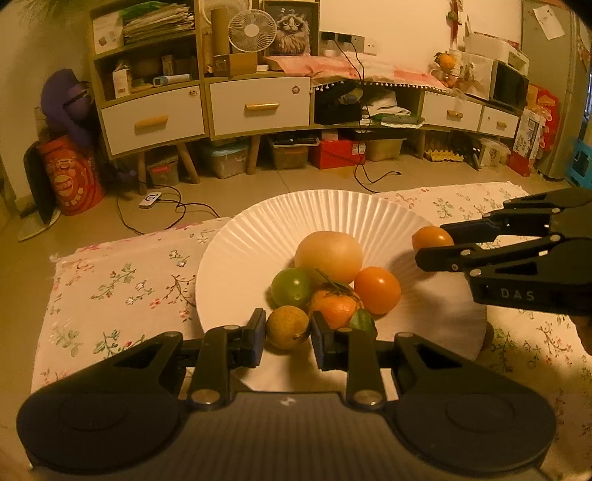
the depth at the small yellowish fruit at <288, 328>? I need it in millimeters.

145mm

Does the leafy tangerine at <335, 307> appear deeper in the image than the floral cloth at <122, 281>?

no

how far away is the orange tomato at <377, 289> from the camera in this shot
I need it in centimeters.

18.8cm

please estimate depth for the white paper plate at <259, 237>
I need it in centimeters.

23.1cm

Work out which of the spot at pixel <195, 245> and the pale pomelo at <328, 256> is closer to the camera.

the pale pomelo at <328, 256>

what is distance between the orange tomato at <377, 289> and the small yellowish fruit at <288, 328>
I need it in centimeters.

7.9cm

